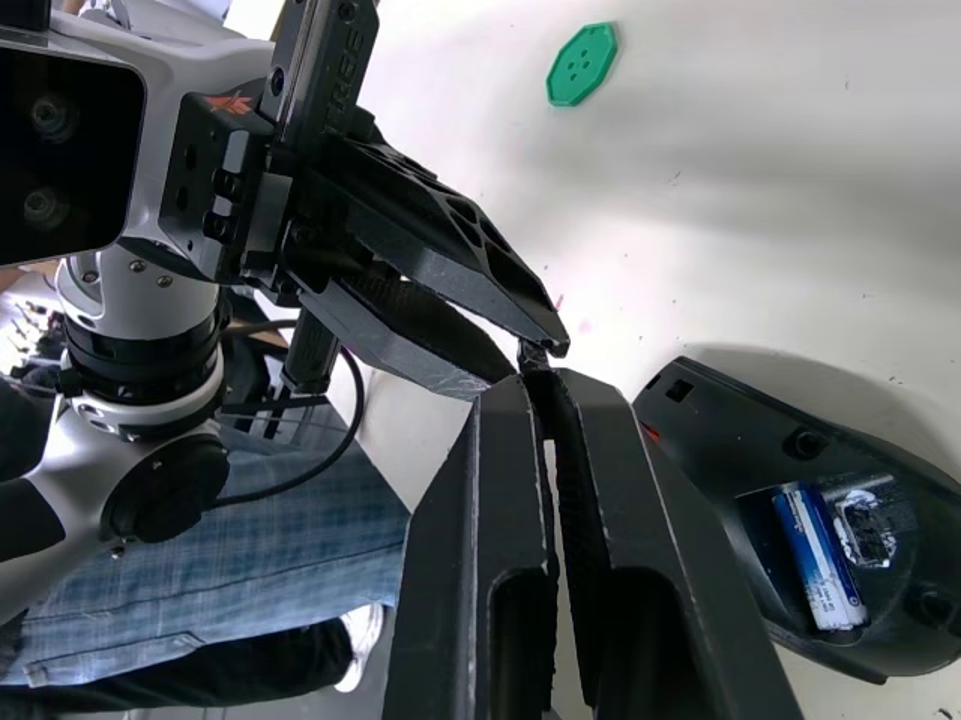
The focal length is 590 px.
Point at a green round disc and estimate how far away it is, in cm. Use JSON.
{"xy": [581, 65], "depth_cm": 29.7}
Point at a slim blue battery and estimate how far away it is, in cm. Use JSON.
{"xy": [819, 554], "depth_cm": 14.5}
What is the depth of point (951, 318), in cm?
15.2
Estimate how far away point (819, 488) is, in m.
0.15
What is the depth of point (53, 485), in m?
0.29
